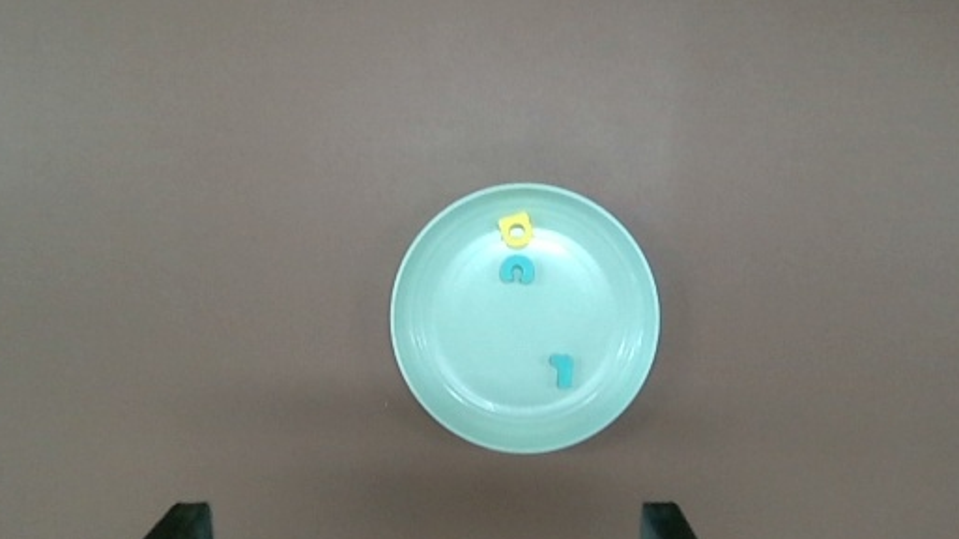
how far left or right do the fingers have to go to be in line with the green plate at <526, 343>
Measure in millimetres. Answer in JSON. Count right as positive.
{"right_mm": 48}

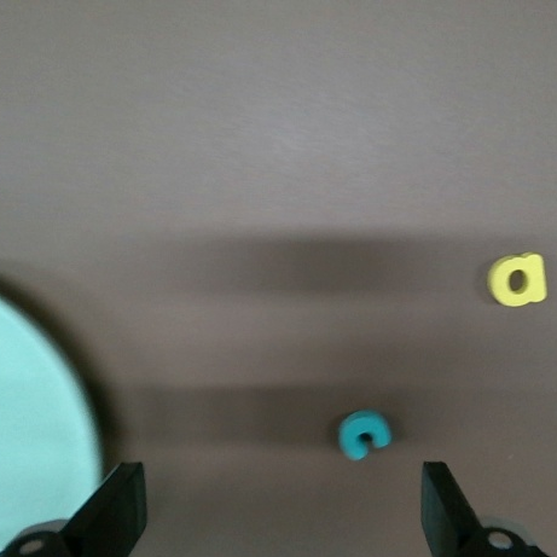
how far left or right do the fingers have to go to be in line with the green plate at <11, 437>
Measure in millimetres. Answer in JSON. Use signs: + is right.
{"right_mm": -154}

